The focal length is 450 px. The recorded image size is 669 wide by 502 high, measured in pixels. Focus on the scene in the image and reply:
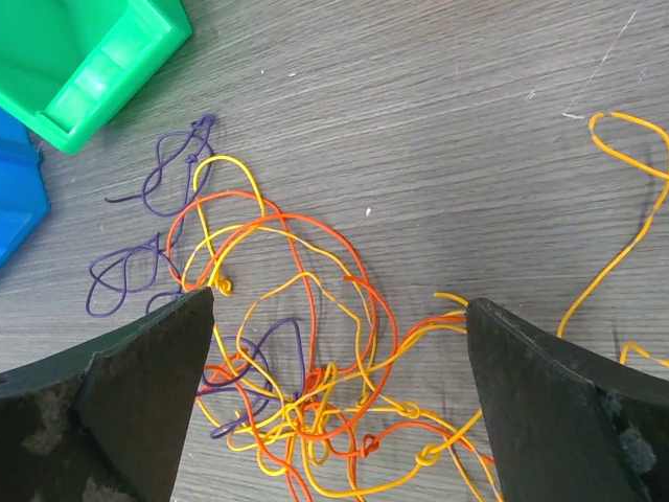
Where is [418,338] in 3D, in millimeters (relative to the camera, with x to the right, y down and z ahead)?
(38, 39, 203)

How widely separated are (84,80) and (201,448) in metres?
0.229

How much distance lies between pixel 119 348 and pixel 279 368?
0.499ft

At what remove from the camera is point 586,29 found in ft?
0.576

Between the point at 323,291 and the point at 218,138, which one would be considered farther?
the point at 218,138

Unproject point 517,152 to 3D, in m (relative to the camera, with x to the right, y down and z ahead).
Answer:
(0.077, -0.041, 0.186)

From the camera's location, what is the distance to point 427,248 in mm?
204

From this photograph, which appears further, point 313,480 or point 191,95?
point 191,95

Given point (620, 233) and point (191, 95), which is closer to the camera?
point (620, 233)

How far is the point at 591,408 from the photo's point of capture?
7.3 cm

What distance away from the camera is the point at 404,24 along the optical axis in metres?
0.216

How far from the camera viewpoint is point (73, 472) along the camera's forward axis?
0.076 meters

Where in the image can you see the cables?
[318, 345]

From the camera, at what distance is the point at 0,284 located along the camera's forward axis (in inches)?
15.40

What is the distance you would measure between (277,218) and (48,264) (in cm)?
23.0

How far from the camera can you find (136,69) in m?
0.265

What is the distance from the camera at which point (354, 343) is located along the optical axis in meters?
0.219

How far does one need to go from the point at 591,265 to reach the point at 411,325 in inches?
3.07
